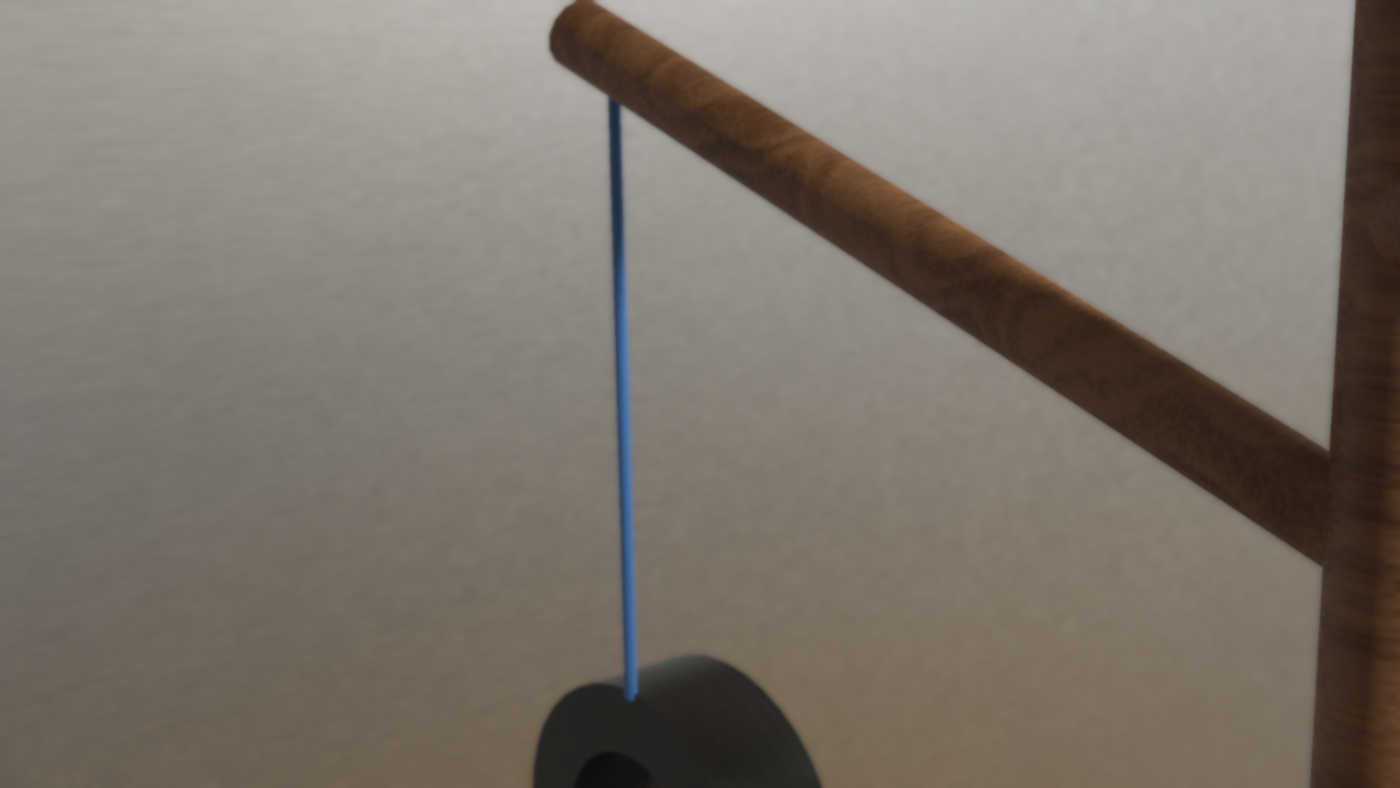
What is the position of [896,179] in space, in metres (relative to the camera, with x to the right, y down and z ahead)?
(0.087, -0.095, 0.831)

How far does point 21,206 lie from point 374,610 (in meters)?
0.19

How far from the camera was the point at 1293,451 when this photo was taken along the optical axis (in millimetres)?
190

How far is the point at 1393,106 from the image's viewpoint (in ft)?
0.56

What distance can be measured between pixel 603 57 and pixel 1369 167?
117 millimetres

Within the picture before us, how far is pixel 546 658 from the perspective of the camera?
2.275 ft

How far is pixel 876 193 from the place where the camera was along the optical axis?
228 mm

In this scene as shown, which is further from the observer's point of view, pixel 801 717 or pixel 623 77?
pixel 801 717

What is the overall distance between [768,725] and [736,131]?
0.314ft

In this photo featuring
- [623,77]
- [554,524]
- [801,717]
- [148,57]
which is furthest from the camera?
[801,717]

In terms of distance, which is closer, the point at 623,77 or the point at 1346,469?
the point at 1346,469

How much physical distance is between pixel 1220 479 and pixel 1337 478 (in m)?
0.01

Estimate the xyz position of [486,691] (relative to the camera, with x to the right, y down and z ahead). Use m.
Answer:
(-0.076, 0.106, 0.671)

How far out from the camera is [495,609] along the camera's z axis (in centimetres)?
66.9

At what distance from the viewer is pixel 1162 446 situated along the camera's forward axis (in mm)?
199

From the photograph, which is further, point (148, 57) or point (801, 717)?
point (801, 717)

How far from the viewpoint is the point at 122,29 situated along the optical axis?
1.719 feet

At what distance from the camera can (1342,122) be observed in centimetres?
122.3

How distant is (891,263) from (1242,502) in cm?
5.3

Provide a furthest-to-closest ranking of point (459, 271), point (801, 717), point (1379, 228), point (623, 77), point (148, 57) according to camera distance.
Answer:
point (801, 717)
point (459, 271)
point (148, 57)
point (623, 77)
point (1379, 228)

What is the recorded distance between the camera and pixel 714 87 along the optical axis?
0.25 meters

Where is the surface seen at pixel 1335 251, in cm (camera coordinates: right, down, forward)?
(42.1, -9.4, 124.2)

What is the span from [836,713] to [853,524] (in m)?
0.09
